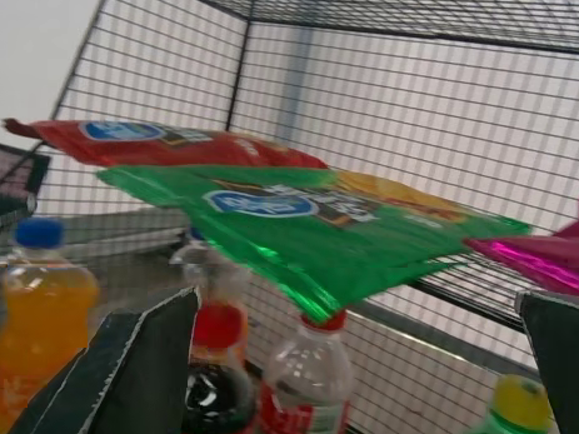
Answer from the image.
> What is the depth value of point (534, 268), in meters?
approx. 0.159m
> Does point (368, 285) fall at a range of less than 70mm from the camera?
no
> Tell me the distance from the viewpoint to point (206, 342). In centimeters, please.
approx. 25.7cm
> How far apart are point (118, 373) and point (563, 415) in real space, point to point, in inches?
approx. 3.0in
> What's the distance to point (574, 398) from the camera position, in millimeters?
approx. 80mm
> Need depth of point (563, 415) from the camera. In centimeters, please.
approx. 8.4cm
